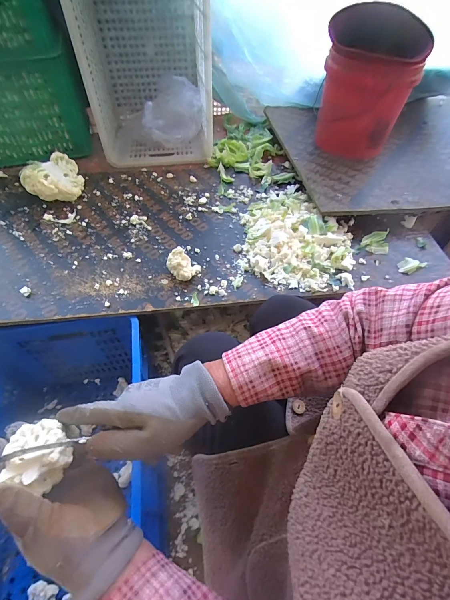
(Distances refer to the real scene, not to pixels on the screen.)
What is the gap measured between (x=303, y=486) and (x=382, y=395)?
0.396 ft

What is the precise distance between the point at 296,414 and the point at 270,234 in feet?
1.599

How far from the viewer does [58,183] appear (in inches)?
32.29

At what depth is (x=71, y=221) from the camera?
32.72 inches

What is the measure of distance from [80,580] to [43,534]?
0.157 feet

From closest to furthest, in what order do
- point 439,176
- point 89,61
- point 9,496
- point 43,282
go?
point 9,496 < point 43,282 < point 89,61 < point 439,176

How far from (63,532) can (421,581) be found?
10.27 inches

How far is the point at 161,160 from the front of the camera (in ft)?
3.299

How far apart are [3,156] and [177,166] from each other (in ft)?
1.914

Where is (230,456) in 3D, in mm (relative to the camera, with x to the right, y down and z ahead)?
(8, 204, 394)

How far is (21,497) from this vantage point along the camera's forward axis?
0.250 metres

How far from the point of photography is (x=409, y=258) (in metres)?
0.795

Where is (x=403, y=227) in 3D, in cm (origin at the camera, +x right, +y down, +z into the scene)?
(52.1, -21.1, 88.4)

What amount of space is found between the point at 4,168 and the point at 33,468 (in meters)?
1.082

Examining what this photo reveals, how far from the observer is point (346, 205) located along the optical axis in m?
0.816

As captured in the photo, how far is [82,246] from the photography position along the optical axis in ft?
2.567

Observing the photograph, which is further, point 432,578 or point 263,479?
point 263,479

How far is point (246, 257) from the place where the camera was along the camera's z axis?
0.763 metres

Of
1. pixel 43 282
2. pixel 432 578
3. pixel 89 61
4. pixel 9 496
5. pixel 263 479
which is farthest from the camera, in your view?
pixel 89 61

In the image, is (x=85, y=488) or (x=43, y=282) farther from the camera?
(x=43, y=282)

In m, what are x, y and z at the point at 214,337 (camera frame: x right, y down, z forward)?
(-0.025, 0.089, 0.709)

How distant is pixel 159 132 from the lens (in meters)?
0.939

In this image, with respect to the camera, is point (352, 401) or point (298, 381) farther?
point (298, 381)
